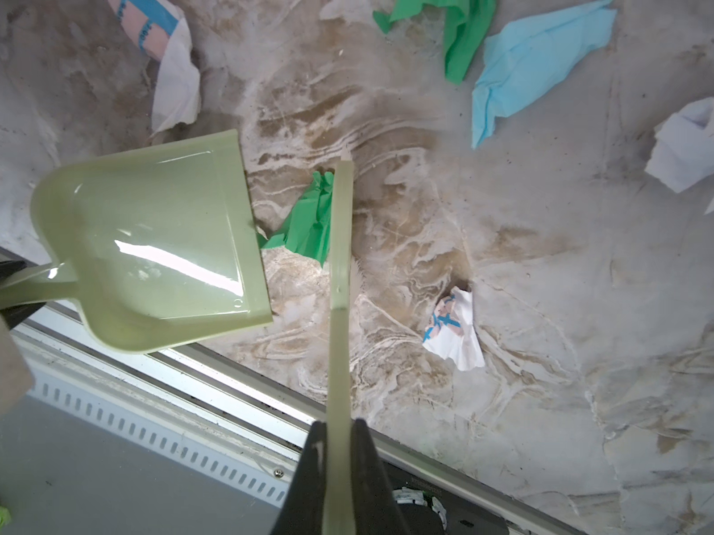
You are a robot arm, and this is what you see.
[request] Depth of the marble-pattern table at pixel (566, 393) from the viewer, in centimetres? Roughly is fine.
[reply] ~26 centimetres
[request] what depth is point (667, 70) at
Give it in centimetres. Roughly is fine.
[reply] ~18 centimetres
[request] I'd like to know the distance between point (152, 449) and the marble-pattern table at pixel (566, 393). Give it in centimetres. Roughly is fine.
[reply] ~39 centimetres
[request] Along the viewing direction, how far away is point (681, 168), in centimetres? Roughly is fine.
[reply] ~19 centimetres
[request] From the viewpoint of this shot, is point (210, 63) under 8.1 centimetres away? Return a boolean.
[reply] false
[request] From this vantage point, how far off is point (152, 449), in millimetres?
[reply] ~295 millimetres
